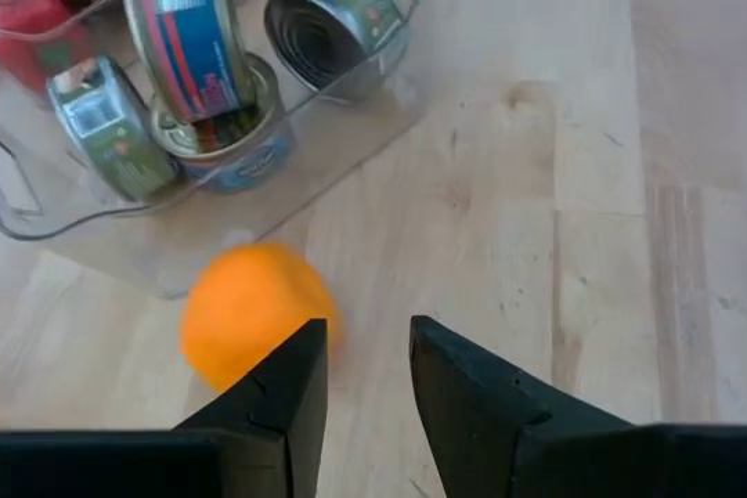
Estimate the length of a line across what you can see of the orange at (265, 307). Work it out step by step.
Real size: about 7.3 cm
Endpoints: (179, 335), (327, 288)
Size in pixels = sqrt((327 - 179)^2 + (335 - 288)^2) = 155 px
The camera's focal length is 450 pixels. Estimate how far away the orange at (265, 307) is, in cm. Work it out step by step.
Depth = focal length * real size / size in pixels = 450 * 7.3 / 155 = 21.2 cm
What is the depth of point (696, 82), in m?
0.272
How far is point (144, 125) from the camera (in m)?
0.251
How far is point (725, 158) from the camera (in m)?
0.248
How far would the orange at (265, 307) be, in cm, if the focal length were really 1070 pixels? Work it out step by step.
Depth = focal length * real size / size in pixels = 1070 * 7.3 / 155 = 50.4 cm
